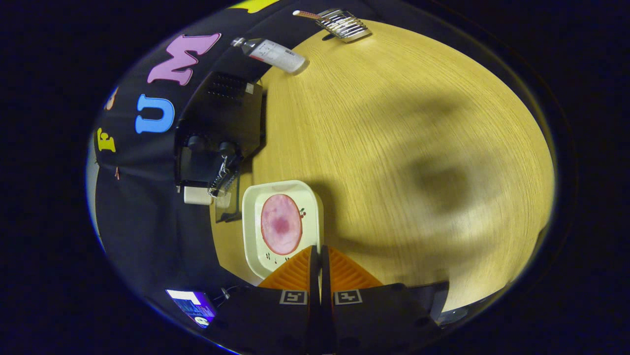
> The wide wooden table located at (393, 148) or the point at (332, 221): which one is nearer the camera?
the wide wooden table located at (393, 148)
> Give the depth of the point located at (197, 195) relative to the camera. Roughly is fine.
63 cm
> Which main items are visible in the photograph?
Table, plate, bottle, spatula, black appliance, colourful letters, gripper
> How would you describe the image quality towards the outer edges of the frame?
The edges are dark, with the scene shown inside a rounded, distorted fisheye view.
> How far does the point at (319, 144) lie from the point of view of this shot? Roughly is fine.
22 cm
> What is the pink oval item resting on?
The pink oval item is on a cream, square-shaped plate.
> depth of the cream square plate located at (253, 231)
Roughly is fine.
23 cm
